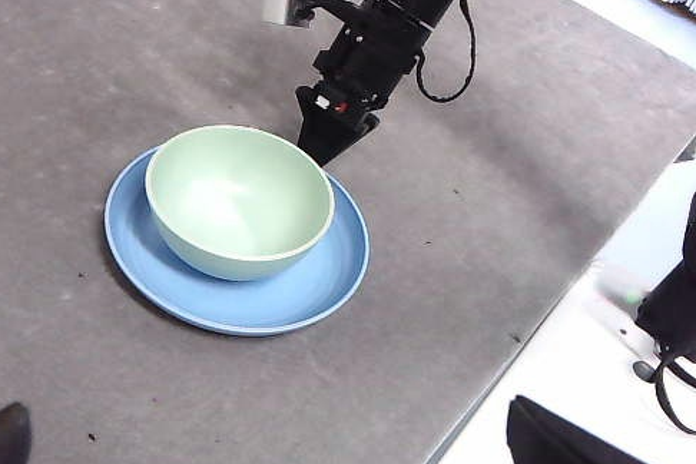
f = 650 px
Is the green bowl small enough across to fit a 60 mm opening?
no
